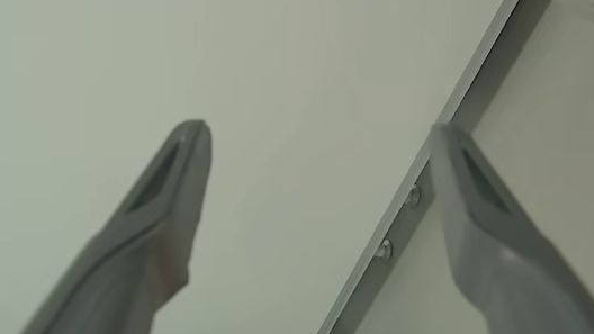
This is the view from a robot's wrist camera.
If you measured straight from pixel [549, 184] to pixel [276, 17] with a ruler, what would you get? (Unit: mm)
380 mm.
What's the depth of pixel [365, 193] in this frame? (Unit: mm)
811 mm.
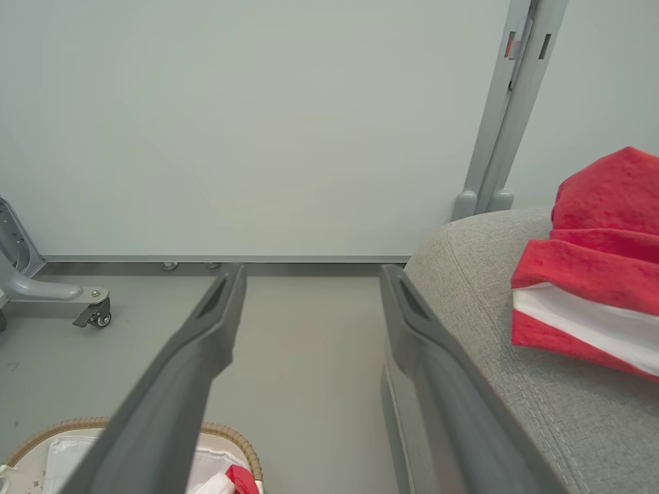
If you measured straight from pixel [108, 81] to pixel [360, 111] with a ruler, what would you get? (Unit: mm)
421 mm.
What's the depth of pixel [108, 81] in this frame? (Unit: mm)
515 mm.
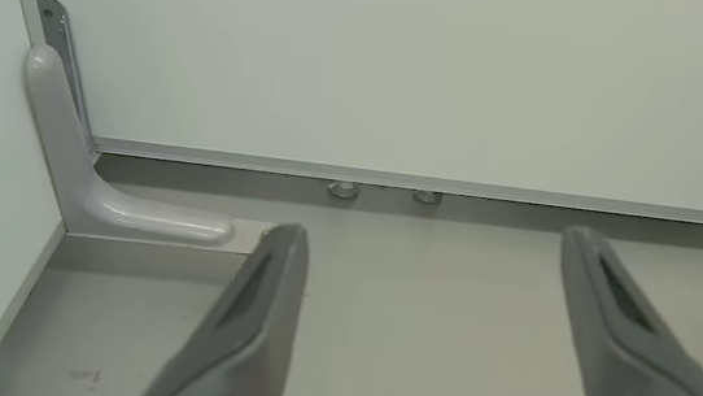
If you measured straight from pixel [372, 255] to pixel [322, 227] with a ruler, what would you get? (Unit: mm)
71 mm.
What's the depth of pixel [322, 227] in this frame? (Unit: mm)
755 mm.
